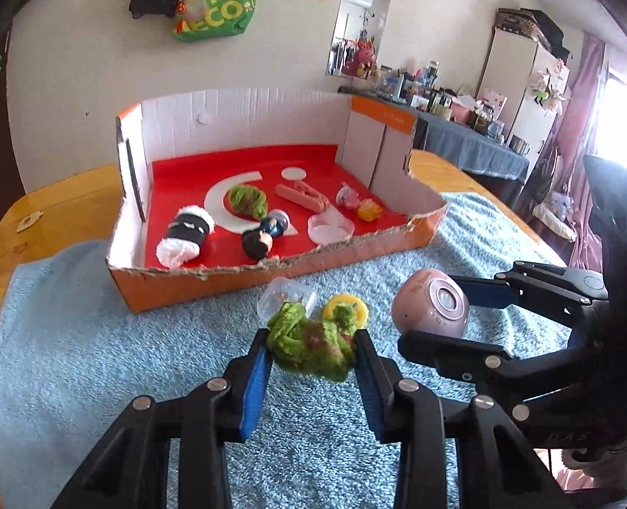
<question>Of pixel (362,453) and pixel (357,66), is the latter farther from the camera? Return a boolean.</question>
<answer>True</answer>
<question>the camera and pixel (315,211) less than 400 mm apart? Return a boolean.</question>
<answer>True</answer>
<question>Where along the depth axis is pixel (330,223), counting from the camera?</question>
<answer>Roughly 256 mm from the viewpoint.</answer>
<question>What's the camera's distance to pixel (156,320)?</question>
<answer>The depth is 149 mm.</answer>
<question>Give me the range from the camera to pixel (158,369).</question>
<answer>Looks like 124 mm.</answer>
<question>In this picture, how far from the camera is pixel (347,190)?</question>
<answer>That's 282 mm.</answer>
